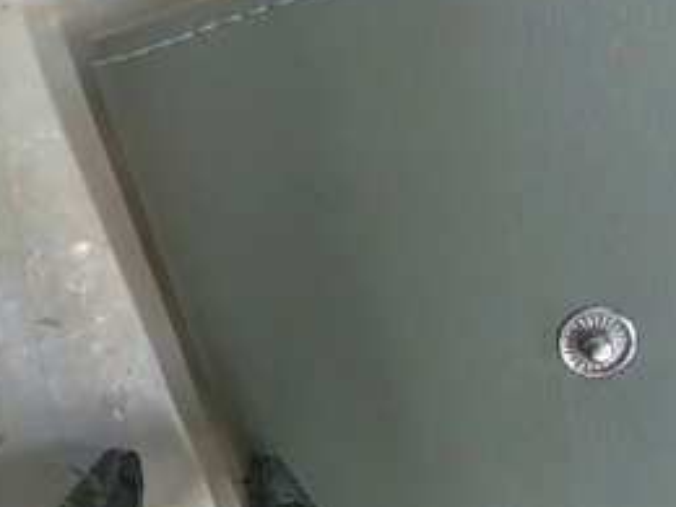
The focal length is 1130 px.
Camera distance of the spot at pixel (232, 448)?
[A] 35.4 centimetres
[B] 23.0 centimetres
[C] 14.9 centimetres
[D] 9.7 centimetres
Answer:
[C]
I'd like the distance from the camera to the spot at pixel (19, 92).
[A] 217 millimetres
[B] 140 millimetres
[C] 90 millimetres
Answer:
[B]
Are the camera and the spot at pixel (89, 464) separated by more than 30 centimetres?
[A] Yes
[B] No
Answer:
[B]
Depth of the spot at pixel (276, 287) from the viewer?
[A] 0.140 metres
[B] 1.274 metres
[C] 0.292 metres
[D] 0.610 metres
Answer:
[A]
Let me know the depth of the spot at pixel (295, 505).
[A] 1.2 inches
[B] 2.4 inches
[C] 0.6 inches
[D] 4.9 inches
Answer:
[D]
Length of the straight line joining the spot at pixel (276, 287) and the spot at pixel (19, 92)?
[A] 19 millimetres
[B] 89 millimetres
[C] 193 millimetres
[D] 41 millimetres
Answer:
[D]
